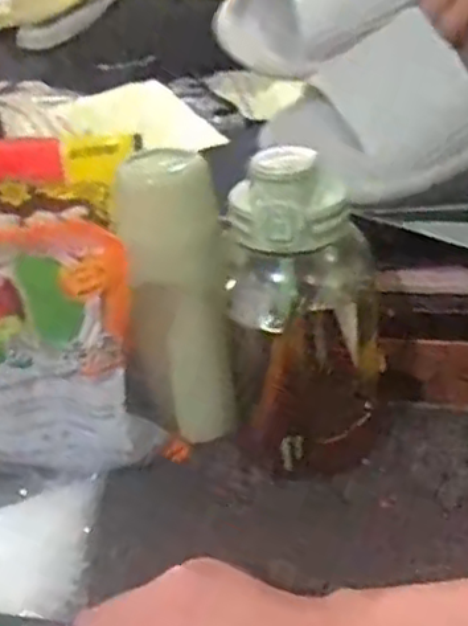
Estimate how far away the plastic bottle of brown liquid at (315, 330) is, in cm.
56.1
